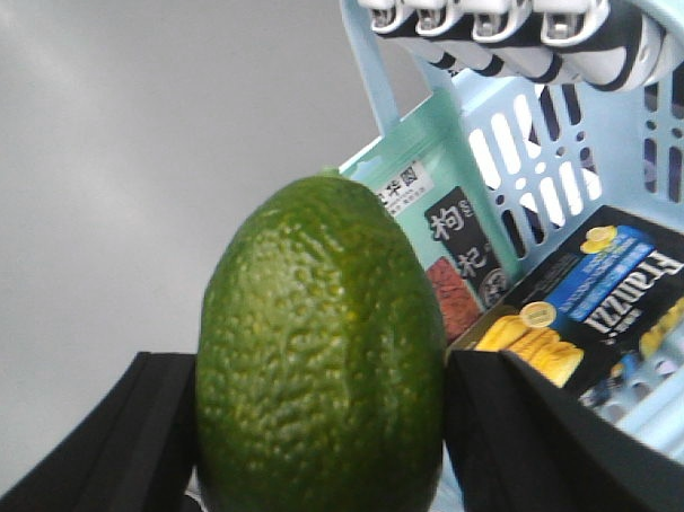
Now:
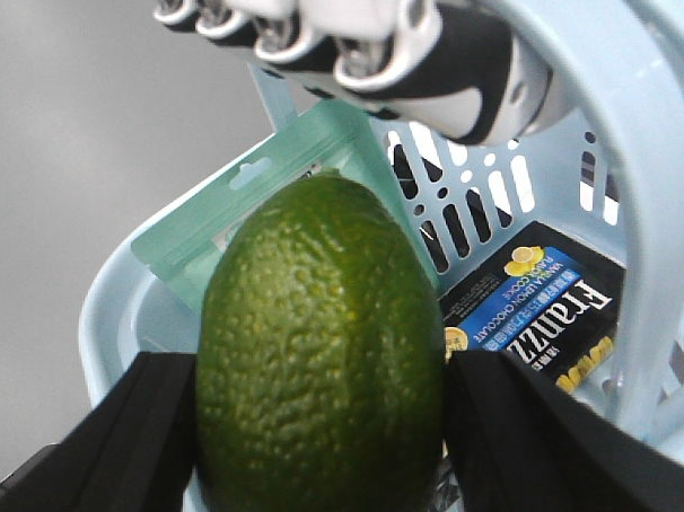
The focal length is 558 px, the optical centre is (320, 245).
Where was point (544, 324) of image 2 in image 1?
[625, 290]
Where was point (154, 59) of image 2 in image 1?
[204, 103]
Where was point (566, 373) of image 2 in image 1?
[649, 331]
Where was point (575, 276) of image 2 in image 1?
[648, 248]
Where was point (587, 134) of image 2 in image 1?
[648, 123]
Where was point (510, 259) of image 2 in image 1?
[585, 240]
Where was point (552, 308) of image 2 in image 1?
[630, 276]
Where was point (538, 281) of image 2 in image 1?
[615, 255]
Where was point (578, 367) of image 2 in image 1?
[659, 325]
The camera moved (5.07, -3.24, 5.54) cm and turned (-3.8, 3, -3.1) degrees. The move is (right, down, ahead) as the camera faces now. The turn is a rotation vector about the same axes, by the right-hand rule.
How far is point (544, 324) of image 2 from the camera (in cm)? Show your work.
Same point in image 1: (625, 290)
Lens distortion: small
Without the rotation = (625, 290) rotated by (3.8, -3, 3.1) degrees = (585, 267)
Shift in y = 267 - 324 = -57 px
Pixels from centre = 267 - 245 = 22 px
Depth = (focal length * move down - pixels from centre * move ahead) / shift = (558 * (-3.24) - 22 * 5.54) / (-57) = (-1807.92 - 121.88) / (-57) = -1929.8 / (-57) = 33.9 cm
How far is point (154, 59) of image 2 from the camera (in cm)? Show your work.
Same point in image 1: (204, 103)
Lens distortion: small
Without the rotation = (204, 103) rotated by (3.8, -3, 3.1) degrees = (180, 54)
Shift in x = 180 - 154 = 26 px
Pixels from centre = 180 - 320 = -140 px
Depth = (focal length * move right - pixels from centre * move ahead) / shift = (558 * 5.07 - (-140) * 5.54) / 26 = (2829.06 - (-775.6)) / 26 = 3604.66 / 26 = 138.6 cm
